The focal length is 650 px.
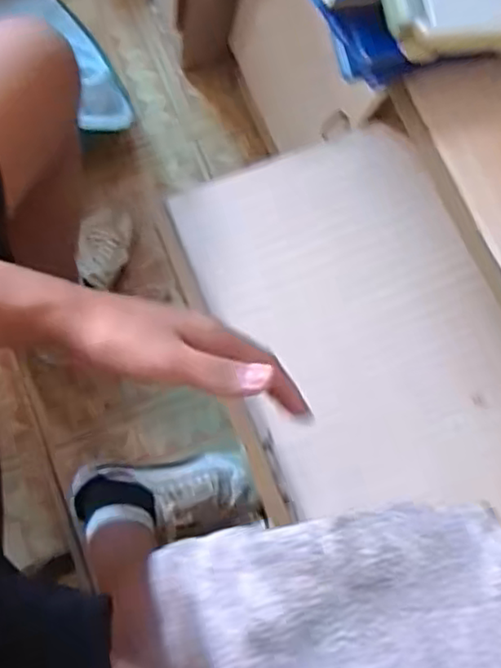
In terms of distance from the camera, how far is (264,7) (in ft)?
3.230

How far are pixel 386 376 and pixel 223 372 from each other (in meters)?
0.336

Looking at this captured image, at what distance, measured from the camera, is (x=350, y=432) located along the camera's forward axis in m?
0.692

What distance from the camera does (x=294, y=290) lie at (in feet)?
2.208

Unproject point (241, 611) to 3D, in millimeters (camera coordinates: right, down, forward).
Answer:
(-9, 137, 360)

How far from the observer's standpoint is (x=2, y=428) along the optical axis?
3.371 ft

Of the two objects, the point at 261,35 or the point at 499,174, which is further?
the point at 261,35

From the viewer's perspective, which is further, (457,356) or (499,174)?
(457,356)

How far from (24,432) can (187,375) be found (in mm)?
737

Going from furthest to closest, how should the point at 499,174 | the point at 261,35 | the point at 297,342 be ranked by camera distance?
the point at 261,35 → the point at 297,342 → the point at 499,174

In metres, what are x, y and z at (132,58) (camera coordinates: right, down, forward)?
(-0.225, -0.528, 1.145)

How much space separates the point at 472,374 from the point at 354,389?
0.371 ft

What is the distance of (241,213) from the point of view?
66.9 cm

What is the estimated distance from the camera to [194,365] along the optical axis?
1.245 feet

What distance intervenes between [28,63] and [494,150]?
407mm

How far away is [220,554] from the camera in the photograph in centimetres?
37.8

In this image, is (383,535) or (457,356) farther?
(457,356)

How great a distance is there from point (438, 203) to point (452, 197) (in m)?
0.014

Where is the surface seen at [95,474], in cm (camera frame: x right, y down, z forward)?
(-23.0, 19.5, 96.0)

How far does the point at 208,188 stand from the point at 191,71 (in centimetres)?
53.8

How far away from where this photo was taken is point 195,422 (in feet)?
3.587

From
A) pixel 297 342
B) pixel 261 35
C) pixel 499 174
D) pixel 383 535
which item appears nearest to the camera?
pixel 383 535

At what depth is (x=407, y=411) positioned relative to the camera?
0.695 metres
